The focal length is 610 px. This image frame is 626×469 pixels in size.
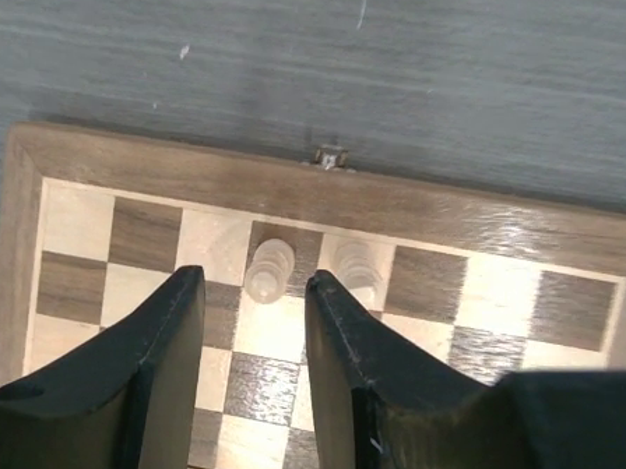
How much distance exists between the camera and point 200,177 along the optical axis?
0.256m

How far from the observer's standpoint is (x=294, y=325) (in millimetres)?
266

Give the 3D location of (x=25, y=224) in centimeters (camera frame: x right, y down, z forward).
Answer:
(-12.9, -0.5, 26.1)

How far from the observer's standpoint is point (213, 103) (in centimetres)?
27.5

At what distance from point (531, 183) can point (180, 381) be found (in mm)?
217

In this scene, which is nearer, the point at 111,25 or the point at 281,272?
the point at 281,272

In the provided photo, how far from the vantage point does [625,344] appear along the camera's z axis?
264mm

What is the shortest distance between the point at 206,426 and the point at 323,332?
190 mm

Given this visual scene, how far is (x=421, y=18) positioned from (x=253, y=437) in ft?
0.659

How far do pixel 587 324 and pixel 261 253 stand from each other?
13.9cm

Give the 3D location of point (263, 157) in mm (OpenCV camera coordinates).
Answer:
(-22, -35, 267)

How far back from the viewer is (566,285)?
0.854 ft

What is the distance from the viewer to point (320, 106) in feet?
0.901

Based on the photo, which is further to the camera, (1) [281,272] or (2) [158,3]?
(2) [158,3]

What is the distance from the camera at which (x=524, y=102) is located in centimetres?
27.3

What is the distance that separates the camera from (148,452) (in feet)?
0.250

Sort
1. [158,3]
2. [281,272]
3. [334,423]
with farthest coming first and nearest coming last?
[158,3], [281,272], [334,423]

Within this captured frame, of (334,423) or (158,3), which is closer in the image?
(334,423)

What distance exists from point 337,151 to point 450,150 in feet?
0.169

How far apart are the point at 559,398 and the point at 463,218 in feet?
0.747

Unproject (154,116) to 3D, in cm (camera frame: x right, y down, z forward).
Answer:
(-7.5, -5.5, 27.7)

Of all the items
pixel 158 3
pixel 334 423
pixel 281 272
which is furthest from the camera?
pixel 158 3

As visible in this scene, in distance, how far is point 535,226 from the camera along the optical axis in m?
0.257
